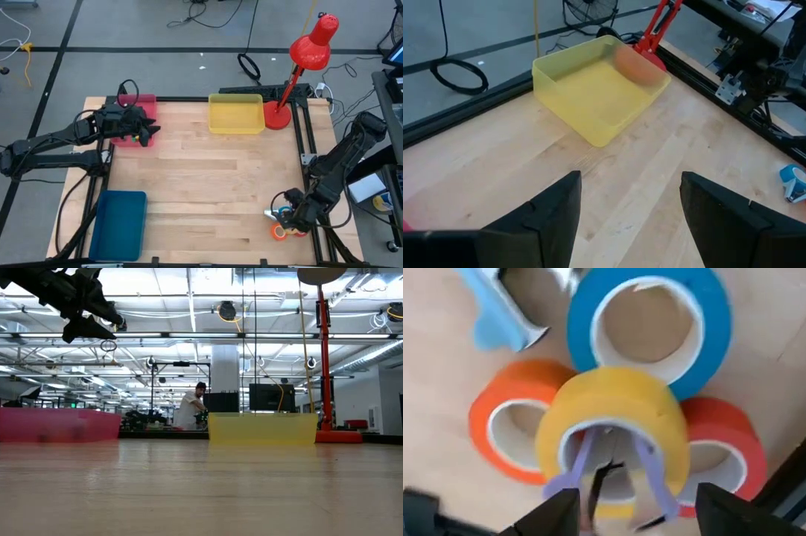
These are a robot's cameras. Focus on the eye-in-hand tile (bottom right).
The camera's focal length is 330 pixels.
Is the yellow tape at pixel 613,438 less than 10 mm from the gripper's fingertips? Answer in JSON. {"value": false}
